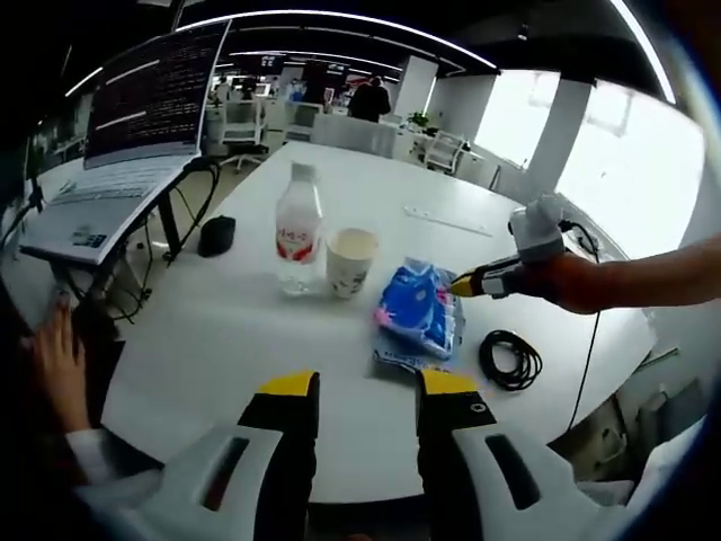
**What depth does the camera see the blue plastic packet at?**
11.8 in

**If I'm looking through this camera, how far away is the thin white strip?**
24.9 in

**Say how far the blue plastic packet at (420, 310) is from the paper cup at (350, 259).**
4.4 in

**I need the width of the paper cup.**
2.2 in

